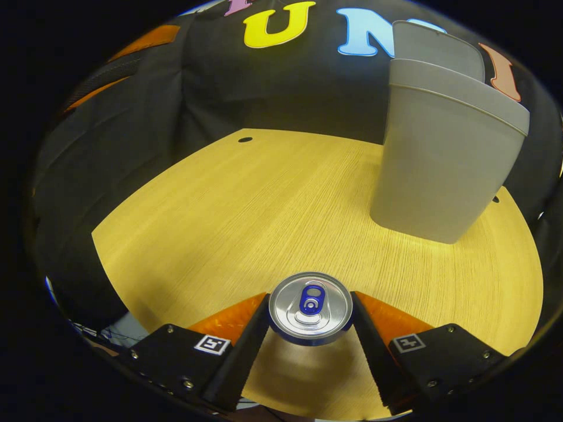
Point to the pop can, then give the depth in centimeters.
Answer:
(311,308), 11.0 centimeters

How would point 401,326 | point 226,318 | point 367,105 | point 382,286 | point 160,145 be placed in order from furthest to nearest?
point 160,145 → point 367,105 → point 382,286 → point 226,318 → point 401,326

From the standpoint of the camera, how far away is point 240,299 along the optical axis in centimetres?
20.2

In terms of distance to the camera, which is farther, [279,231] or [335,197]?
[335,197]

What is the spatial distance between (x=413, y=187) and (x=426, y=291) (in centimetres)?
15.8

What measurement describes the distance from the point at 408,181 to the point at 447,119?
0.349 feet

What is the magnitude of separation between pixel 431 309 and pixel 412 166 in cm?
20.8

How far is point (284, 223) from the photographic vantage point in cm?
29.0

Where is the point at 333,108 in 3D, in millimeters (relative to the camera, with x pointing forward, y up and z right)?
(514, 391, 159)

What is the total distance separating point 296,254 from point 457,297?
0.812ft

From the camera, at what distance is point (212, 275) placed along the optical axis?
9.13 inches

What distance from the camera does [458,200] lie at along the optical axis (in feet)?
0.538

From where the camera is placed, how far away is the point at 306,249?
0.811 ft

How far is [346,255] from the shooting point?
23.1cm

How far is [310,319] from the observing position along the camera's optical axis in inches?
4.16

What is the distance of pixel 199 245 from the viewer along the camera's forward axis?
0.274 m

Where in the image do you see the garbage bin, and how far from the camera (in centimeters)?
(443,157), 14.3 centimeters

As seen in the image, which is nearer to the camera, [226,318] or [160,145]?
[226,318]

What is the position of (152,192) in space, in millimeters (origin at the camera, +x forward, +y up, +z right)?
(429, 61, -363)
